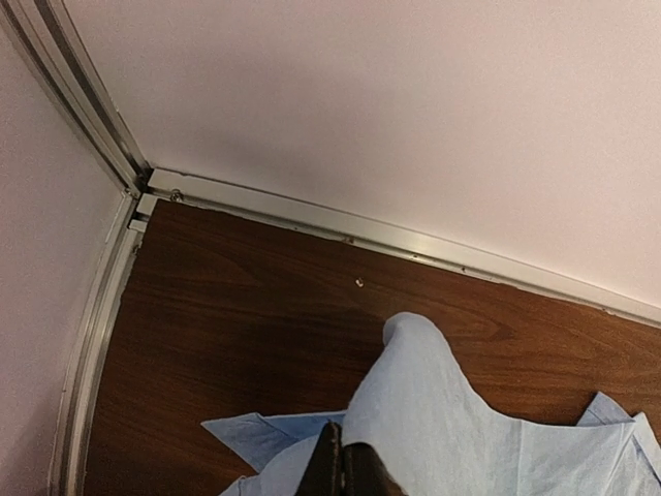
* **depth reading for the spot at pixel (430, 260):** 32.6 cm.
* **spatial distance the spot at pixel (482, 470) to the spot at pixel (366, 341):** 16.3 cm.
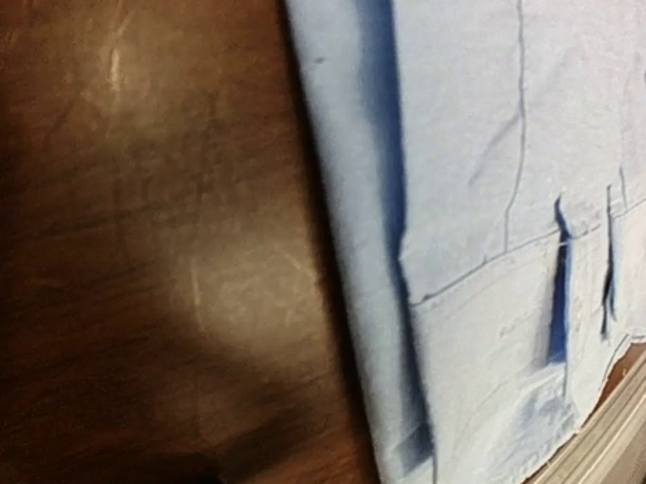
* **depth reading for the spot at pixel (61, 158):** 6.2 cm.
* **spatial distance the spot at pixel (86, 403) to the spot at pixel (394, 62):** 8.5 cm.
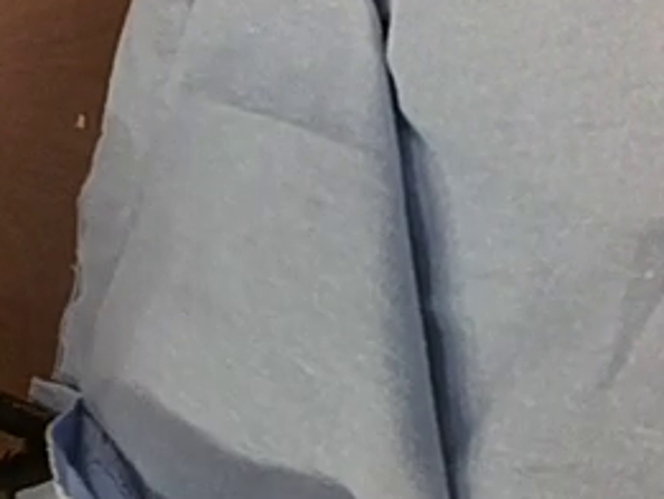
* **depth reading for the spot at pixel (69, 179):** 32.8 cm.
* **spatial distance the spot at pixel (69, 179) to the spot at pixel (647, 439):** 26.9 cm.
